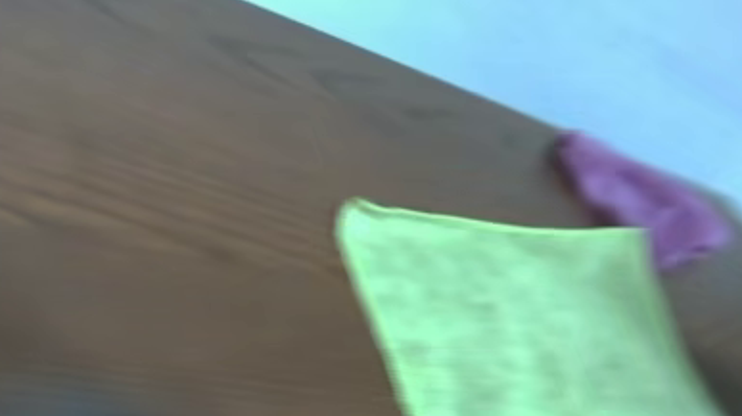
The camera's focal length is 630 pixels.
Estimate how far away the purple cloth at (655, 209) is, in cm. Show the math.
Actual span ≈ 19.3 cm
Edge pixels: (571, 133), (705, 253)
Span in the image = √((705 - 571)² + (253 - 133)²) = 180 px
Distance = focal length · actual span / span in the image = 630 · 19.3 / 180 = 67.5 cm
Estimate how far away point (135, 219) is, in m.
0.33
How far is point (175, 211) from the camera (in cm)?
34.8
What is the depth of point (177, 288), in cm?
31.1
